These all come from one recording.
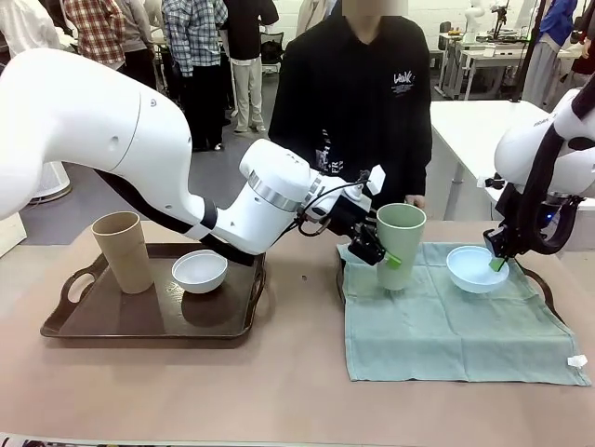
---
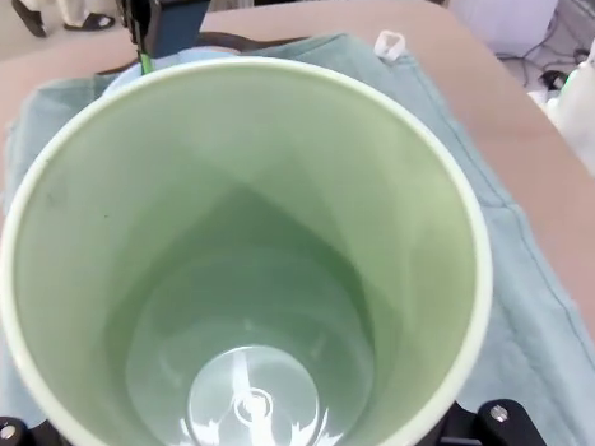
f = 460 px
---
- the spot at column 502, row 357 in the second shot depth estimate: 24.0 centimetres
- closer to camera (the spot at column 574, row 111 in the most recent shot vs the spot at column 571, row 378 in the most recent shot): the spot at column 571, row 378 in the most recent shot
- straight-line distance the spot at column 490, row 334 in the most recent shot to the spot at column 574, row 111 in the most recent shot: 40.6 centimetres
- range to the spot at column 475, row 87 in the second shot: 40.6 centimetres
